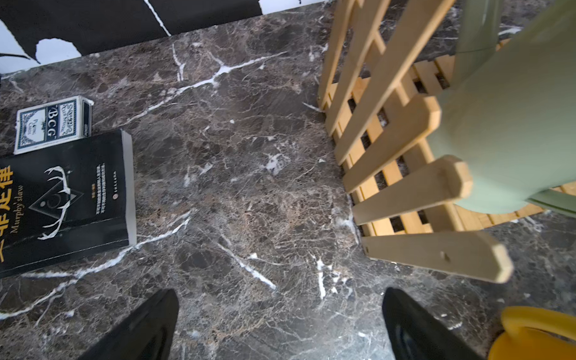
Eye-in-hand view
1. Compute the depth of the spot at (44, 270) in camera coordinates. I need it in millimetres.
The spot at (44, 270) sits 253mm from the camera.
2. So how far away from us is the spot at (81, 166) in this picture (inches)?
The camera is separated from the spot at (81, 166) by 10.6in.
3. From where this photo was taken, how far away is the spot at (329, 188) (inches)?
From where the picture was taken, the spot at (329, 188) is about 11.0in away.
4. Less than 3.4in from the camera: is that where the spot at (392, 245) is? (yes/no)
no
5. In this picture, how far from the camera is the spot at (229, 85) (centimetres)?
In camera coordinates, the spot at (229, 85) has a depth of 31.8cm.
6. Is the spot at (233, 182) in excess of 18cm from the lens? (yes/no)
yes
